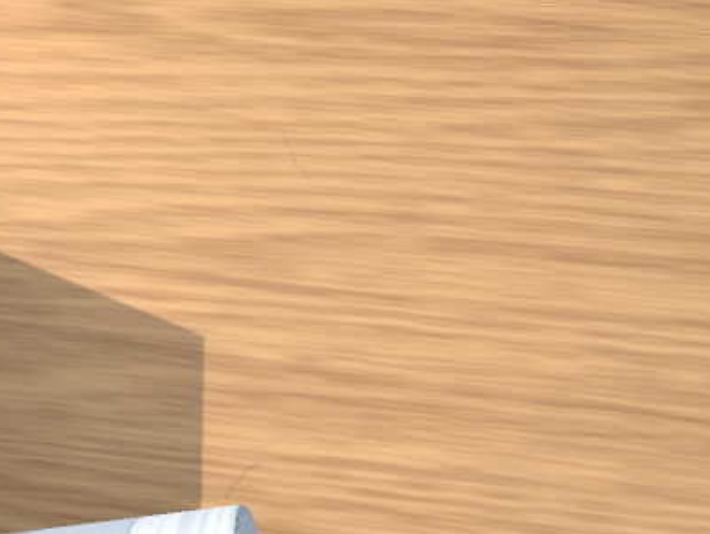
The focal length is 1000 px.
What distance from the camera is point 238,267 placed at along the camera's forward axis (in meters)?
0.180

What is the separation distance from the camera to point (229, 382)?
0.565 ft

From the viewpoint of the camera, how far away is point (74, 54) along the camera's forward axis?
198 millimetres

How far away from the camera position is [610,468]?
161mm

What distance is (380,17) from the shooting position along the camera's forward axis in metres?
0.195
